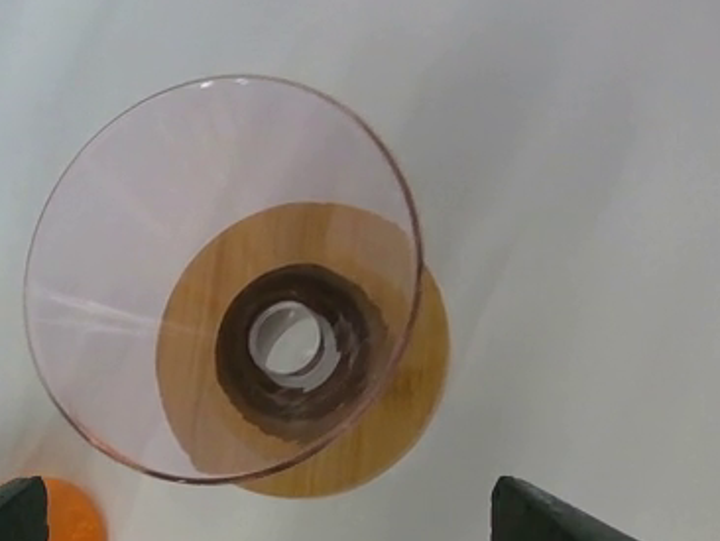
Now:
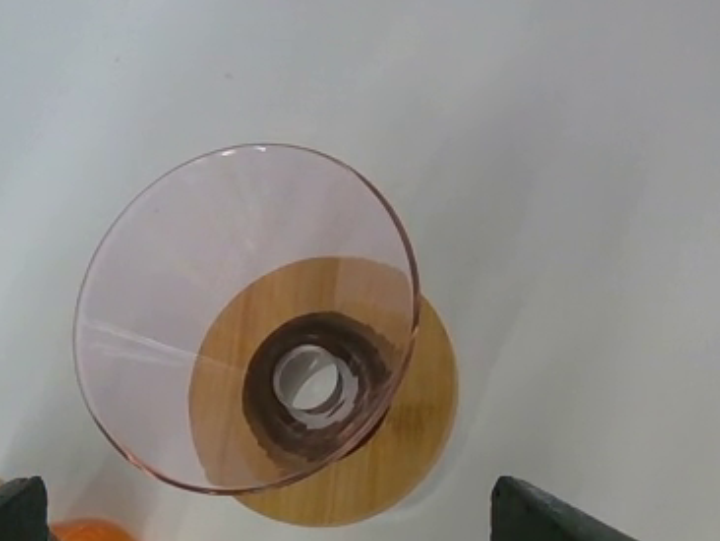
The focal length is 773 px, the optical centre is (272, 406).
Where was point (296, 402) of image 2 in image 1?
[272, 362]
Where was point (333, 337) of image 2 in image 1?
[316, 293]
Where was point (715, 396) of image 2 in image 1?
[710, 358]
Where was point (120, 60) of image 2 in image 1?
out of view
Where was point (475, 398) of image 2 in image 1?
[459, 354]
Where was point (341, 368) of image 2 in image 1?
[323, 326]
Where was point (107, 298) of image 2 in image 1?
[61, 252]
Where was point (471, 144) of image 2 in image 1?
[461, 77]
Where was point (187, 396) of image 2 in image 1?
[153, 356]
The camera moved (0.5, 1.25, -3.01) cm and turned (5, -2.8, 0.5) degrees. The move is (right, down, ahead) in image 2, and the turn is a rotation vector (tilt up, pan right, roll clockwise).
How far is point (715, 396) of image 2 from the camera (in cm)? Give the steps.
In image 1: (710, 358)
Lens distortion: small
Corrected for the turn = (710, 358) rotated by (-5, 2.8, -0.5) degrees = (760, 421)
Shift in x = 760 - 715 = 45 px
Pixels from centre = 760 - 272 = 488 px
Depth = (focal length × move right - pixels from centre × move ahead) / shift = (773 × 0.5 - 488 × (-3.01)) / 45 = (386.5 - (-1468.88)) / 45 = 1855.38 / 45 = 41.2 cm
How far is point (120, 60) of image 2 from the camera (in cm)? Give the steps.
In image 1: out of view, so can't triangulate
Estimated depth ≈ 60.9 cm
